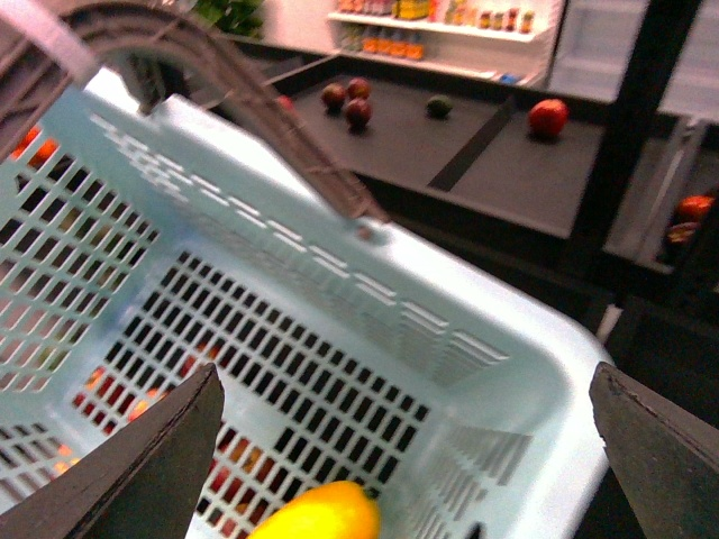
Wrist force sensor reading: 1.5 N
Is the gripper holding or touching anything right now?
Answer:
Nothing that I can see.
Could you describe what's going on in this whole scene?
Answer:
A pale plastic basket with slotted sides and a brown handle fills much of the view, with a yellow-orange item inside it. Behind it are dark display surfaces with a few round red and green items scattered on them. Farther back, white shelves hold rows of colorful goods, so it looks like a shop or a mock-up of one.
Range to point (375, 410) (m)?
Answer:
0.390 m
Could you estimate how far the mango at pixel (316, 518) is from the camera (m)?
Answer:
0.299 m
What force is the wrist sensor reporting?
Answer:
1.5 N
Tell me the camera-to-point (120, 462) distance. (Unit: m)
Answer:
0.069 m
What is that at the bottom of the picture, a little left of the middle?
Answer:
It is a smooth, rounded yellow-orange item that looks like a piece of fruit.
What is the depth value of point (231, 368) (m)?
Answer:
0.410 m
